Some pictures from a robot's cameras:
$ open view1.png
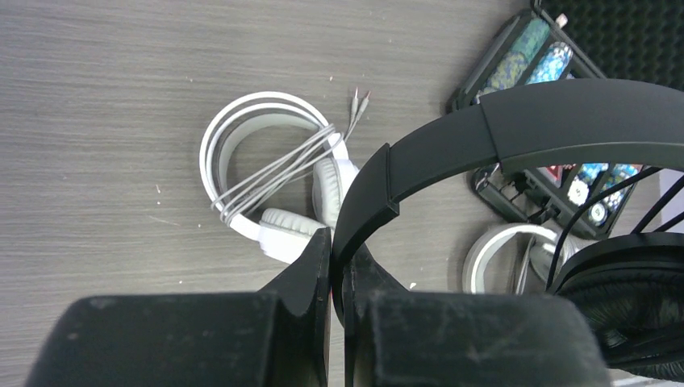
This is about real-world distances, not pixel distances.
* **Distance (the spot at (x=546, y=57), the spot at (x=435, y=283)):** 379 mm.
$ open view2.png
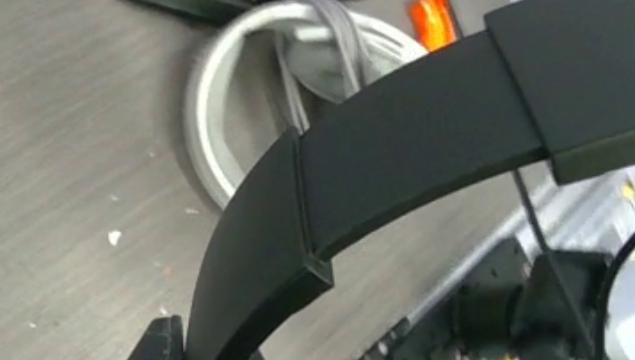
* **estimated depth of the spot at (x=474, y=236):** 745 mm.
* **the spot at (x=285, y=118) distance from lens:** 630 mm.
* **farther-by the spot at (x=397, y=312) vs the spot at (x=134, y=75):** 116 mm.
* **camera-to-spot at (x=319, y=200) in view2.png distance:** 92 mm.
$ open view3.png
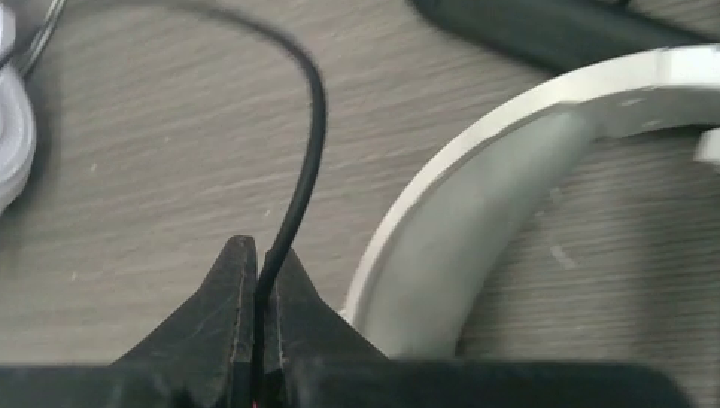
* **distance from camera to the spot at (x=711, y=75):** 149 mm.
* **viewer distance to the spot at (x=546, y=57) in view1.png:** 519 mm.
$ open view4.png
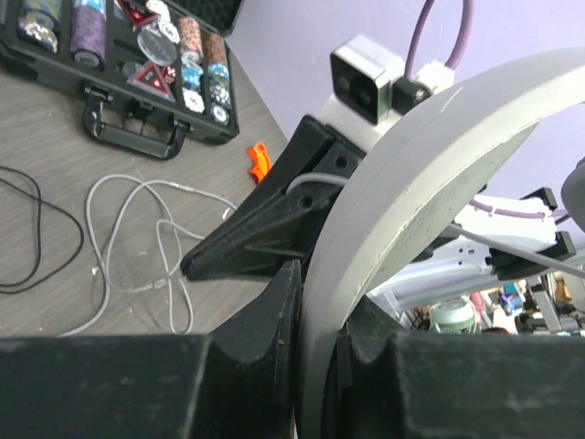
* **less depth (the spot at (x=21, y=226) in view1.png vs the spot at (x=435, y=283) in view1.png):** The spot at (x=21, y=226) in view1.png.
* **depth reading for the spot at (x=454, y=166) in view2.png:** 84 mm.
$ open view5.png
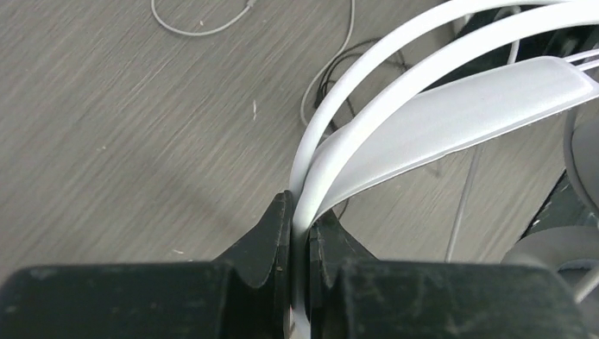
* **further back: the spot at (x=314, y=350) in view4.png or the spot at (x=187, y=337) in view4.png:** The spot at (x=314, y=350) in view4.png.
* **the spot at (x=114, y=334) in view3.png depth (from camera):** 275 mm.
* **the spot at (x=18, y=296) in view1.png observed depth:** 389 mm.
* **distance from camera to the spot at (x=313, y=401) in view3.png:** 35 mm.
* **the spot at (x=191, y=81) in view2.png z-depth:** 542 mm.
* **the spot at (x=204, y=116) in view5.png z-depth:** 443 mm.
